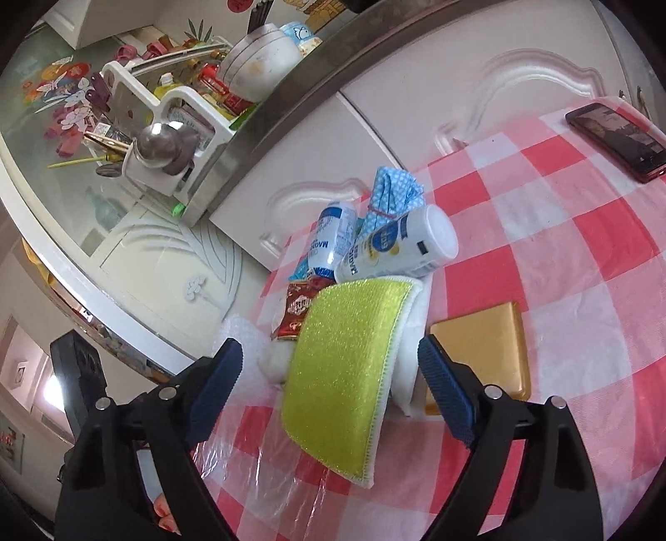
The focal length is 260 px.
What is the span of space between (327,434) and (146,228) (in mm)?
592

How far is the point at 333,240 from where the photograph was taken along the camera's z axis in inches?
9.24

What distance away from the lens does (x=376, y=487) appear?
0.356 ft

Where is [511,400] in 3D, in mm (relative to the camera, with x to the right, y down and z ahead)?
(61, 43, 61)

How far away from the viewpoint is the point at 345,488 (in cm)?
11.9

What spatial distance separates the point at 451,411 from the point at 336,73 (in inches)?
12.56

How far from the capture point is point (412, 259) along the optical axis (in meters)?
0.140

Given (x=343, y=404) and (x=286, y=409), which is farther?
(x=286, y=409)

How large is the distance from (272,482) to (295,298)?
17.8 centimetres

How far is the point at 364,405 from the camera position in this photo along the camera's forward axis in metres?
0.118

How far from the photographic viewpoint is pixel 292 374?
0.170 metres

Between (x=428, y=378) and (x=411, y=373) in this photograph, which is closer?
(x=428, y=378)

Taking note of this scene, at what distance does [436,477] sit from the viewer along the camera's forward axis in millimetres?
92

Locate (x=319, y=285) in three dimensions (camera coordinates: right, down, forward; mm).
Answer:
(-9, 13, 238)

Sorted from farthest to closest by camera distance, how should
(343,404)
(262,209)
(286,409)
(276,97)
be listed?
(262,209), (276,97), (286,409), (343,404)

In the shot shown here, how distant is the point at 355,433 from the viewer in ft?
0.381

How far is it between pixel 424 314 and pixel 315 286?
115 millimetres
